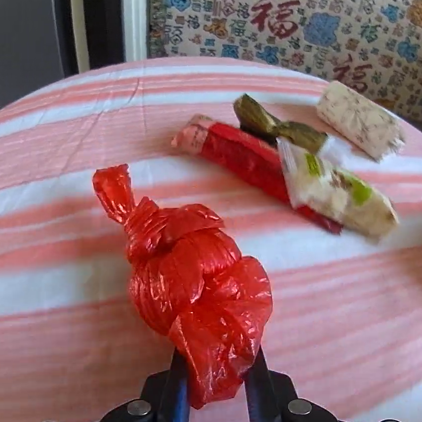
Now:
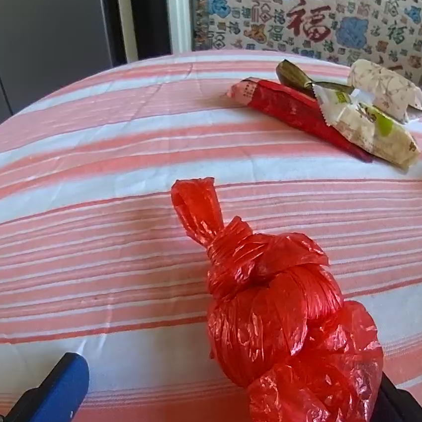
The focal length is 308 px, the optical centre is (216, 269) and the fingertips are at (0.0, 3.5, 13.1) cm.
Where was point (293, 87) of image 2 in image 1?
[252, 133]
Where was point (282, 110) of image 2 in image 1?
[237, 165]
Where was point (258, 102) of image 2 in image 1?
[209, 154]
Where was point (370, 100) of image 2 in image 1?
[345, 152]
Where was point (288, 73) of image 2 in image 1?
[248, 113]
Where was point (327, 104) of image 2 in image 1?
[294, 174]
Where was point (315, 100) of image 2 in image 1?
[278, 156]
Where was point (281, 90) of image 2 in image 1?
[238, 139]
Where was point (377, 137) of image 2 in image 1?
[350, 207]
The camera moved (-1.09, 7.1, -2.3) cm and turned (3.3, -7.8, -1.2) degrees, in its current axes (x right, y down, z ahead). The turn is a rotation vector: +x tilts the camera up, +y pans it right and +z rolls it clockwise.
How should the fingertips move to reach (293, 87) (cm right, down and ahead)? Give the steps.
In image 1: (252, 133)
Lens distortion: too large to triangulate
Depth by eye ≈ 22.1 cm
Right of the camera ≈ 6.4 cm
Down from the camera ≈ -15.3 cm
From the fingertips = (right, down, depth) − fingertips = (6.4, -15.3, 22.1) − (0.0, 3.5, 13.1) = (6.4, -18.8, 9.0) cm
Would the fingertips close on that exact spot? no
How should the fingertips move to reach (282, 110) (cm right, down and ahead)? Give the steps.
In image 1: (237, 165)
Lens distortion: too large to triangulate
Depth by eye ≈ 22.1 cm
Right of the camera ≈ 5.3 cm
Down from the camera ≈ -12.8 cm
From the fingertips = (right, down, depth) − fingertips = (5.3, -12.8, 22.1) − (0.0, 3.5, 13.1) = (5.3, -16.3, 9.0) cm
Would the fingertips close on that exact spot? no
